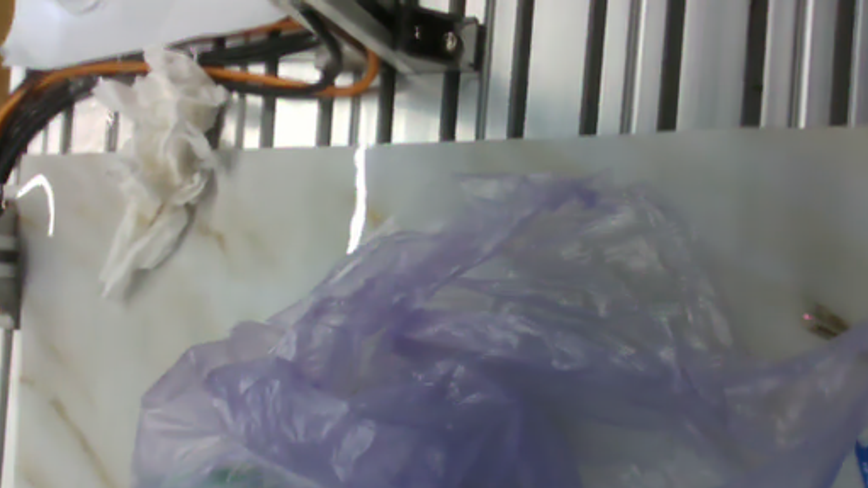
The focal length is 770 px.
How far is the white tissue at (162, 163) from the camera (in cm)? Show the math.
Real span ≈ 12.9 cm
Edges: (159, 48), (165, 257)
Span in pixels = √((165 - 159)² + (257 - 48)²) = 209 px
Depth = focal length · real span / span in pixels = 770 · 12.9 / 209 = 47.5 cm
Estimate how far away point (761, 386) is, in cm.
32.4
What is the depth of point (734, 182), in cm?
37.8
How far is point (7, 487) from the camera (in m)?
0.537
